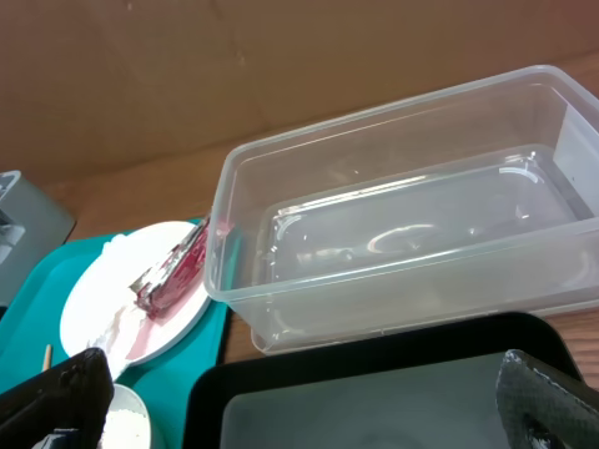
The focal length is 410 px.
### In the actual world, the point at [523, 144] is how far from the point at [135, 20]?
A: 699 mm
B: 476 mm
B

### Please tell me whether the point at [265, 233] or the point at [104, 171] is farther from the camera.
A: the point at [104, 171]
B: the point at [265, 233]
A

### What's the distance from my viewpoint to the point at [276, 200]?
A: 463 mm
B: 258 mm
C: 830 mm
A

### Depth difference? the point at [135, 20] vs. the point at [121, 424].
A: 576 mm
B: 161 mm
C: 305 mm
B

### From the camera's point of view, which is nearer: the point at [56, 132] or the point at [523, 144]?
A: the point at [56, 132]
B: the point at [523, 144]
B

